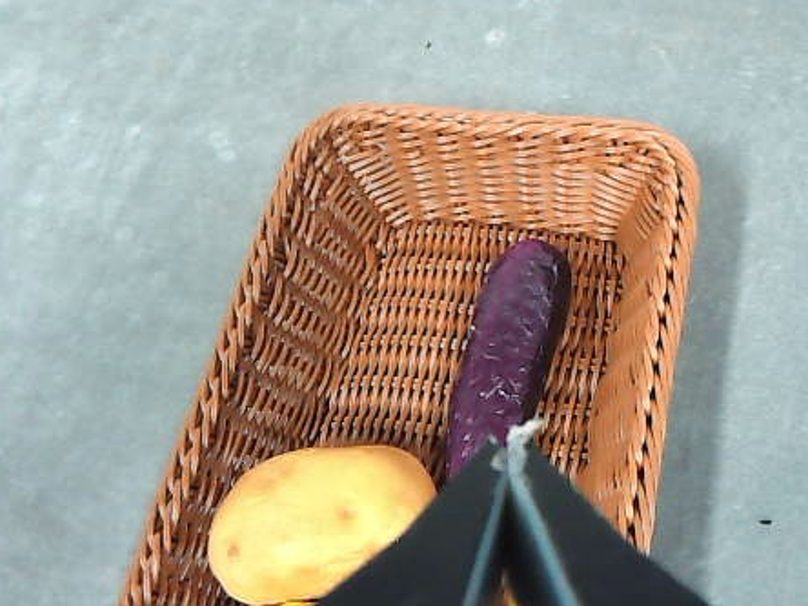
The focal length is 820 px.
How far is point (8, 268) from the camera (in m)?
0.470
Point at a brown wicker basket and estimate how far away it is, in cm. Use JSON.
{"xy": [397, 202], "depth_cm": 42.8}
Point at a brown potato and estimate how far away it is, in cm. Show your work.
Pixel: (312, 512)
Edges: (222, 583), (394, 448)
Size in the image = √((394 - 222)² + (583 - 448)²) = 219 px
True size ≈ 8.2 cm
Distance = focal length · true size / size in the image = 820 · 8.2 / 219 = 30.7 cm
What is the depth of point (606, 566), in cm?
9.0
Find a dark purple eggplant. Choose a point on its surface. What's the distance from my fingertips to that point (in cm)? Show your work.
Where the fingertips would meet: pixel (517, 457), depth ≈ 13.4 cm
Dark purple eggplant: pixel (523, 306), depth ≈ 35.9 cm
Ahead = object depth - fingertip depth = 35.9 - 13.4 = 22.5 cm
Right of the fingertips ≈ 0.2 cm
Down from the fingertips ≈ -2.3 cm
Straight-line distance = √(ahead² + right² + down²) = √(22.5² + 0.2² + (-2.3)²) = 22.6 cm
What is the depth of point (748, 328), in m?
0.390
